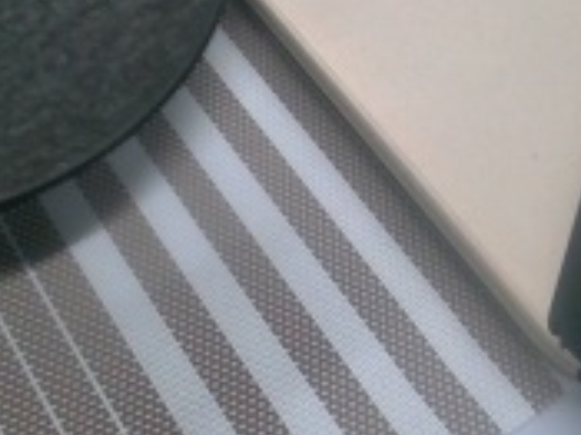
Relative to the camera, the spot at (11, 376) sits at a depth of 17 centimetres.
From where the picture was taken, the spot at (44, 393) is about 17 centimetres away.
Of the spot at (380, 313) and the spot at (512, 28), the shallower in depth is the spot at (380, 313).
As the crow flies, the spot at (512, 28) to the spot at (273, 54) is 8 centimetres.
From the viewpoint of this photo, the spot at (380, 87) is 23 centimetres away.
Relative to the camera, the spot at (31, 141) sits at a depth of 18 centimetres.
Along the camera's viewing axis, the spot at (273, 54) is 23 centimetres out.
